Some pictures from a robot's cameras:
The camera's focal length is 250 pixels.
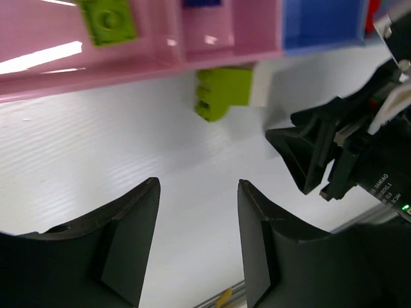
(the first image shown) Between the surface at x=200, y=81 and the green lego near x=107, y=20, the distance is 91 mm.
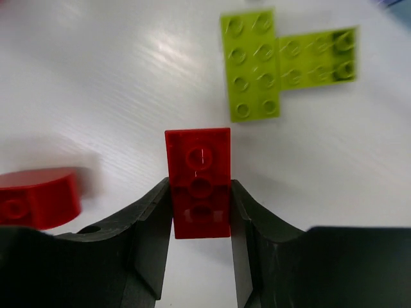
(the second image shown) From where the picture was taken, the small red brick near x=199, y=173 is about 131 mm away.
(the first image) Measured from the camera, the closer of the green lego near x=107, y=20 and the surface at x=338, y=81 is the green lego near x=107, y=20.
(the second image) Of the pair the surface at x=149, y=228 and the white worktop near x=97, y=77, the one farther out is the white worktop near x=97, y=77.
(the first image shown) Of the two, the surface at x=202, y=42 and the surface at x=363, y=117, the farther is the surface at x=202, y=42.
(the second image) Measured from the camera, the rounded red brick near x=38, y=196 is 154 mm away.
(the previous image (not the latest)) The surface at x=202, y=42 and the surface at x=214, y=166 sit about 127 mm from each other.
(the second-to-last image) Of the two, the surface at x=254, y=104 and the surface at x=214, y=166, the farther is the surface at x=214, y=166.
